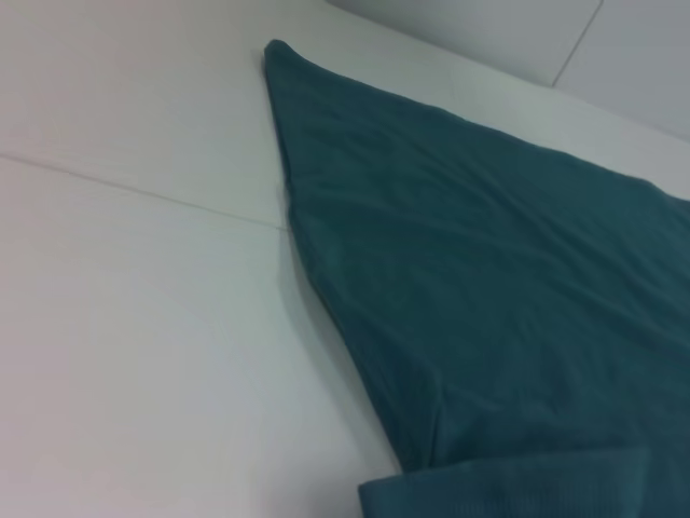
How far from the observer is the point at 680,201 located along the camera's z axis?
0.696 m

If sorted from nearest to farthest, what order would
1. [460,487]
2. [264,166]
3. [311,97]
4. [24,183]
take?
[460,487]
[24,183]
[264,166]
[311,97]

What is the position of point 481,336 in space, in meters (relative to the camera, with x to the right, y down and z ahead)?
(0.072, 0.036, 0.329)

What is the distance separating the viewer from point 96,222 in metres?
0.289

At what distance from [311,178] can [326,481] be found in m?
0.217

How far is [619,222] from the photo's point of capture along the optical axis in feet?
1.841

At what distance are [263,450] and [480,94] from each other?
62.6 cm

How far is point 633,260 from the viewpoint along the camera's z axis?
0.502 metres

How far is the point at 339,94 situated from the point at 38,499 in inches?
16.75

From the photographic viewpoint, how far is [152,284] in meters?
0.270

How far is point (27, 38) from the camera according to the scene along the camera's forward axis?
0.410 m

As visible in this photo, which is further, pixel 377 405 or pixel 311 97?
pixel 311 97

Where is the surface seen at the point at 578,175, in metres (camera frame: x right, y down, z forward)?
(0.229, -0.084, 0.629)

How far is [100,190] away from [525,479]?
8.77 inches

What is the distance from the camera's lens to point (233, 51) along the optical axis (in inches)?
21.37

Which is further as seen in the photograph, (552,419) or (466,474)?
(552,419)

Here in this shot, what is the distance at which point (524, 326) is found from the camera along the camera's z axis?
1.161ft

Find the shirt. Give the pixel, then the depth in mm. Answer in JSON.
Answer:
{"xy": [485, 271], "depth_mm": 391}
